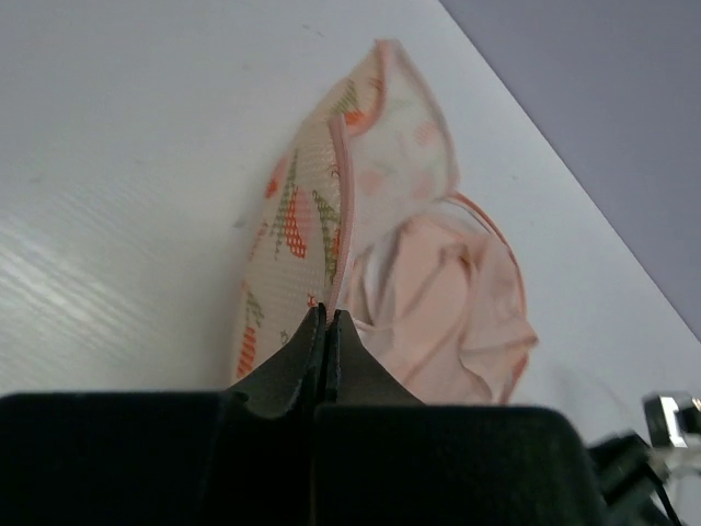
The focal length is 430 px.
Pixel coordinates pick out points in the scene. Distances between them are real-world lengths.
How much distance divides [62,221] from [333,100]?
21.5cm

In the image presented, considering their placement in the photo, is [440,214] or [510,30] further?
[510,30]

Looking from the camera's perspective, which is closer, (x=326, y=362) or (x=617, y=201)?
(x=326, y=362)

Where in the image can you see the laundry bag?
(291, 220)

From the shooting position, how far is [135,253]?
0.243 metres

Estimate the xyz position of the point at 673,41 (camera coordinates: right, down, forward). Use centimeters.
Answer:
(33.1, -22.9, 43.4)

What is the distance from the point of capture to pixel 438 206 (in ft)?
1.174

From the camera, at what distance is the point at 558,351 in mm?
479

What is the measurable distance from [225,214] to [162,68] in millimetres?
104

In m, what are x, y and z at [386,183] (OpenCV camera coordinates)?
(0.027, -0.060, 0.314)

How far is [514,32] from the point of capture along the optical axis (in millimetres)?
490

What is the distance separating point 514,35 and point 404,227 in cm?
32.2

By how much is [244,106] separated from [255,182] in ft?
0.191

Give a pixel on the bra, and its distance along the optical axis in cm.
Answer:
(438, 295), 32.2 cm

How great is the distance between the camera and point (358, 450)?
0.101 ft

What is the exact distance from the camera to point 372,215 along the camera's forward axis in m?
0.306

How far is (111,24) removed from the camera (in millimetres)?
264

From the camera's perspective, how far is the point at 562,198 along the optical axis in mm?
565

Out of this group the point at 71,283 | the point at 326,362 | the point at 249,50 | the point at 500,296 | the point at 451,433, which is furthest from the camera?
the point at 500,296
